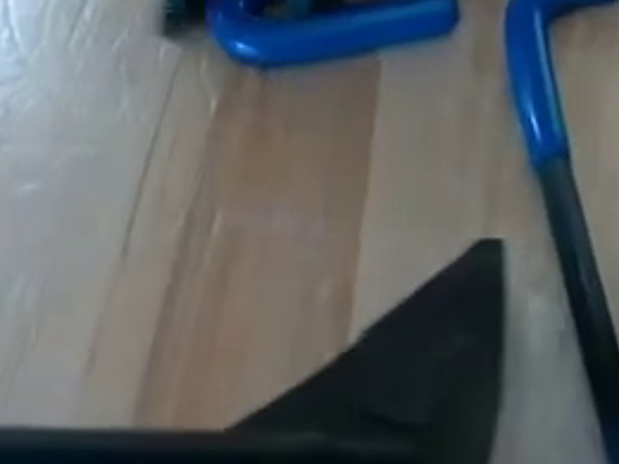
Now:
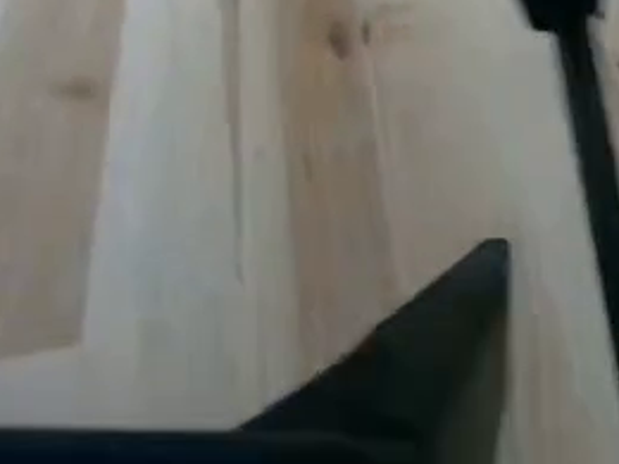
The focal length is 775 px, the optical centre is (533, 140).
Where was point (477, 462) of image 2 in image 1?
on the gripper
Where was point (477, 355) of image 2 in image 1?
on the gripper
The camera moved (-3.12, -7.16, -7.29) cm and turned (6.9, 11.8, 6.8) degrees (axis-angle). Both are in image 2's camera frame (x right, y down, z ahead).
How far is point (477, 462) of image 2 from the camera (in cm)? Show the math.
Match in image 1: it moves with the camera, so can't triangulate
Depth ≈ 7.7 cm
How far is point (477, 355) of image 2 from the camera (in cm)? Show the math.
Match in image 1: it moves with the camera, so can't triangulate
Depth ≈ 7.3 cm
